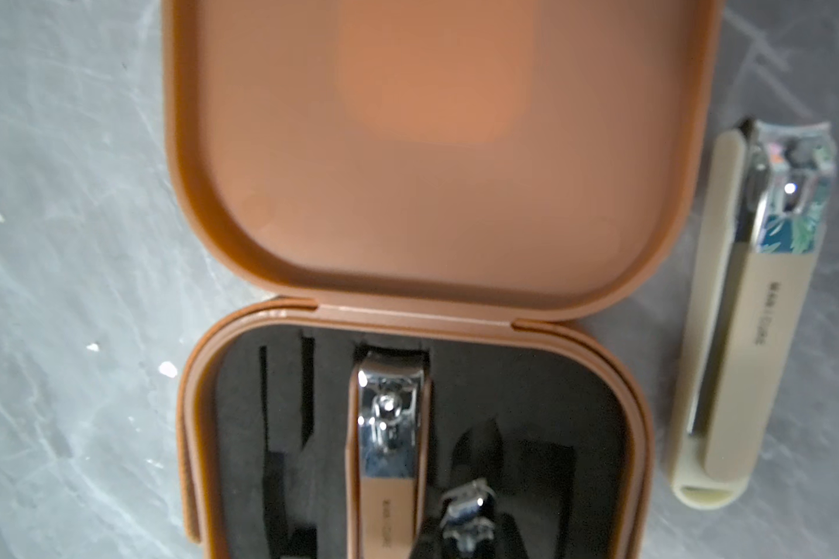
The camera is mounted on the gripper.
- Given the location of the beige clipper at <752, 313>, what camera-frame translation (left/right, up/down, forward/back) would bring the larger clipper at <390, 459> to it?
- Right by 8.0 cm, up by 3.1 cm, back by 0.4 cm.
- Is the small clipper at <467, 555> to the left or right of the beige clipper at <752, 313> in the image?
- Left.
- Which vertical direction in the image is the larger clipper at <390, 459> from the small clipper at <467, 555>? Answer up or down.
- Up.
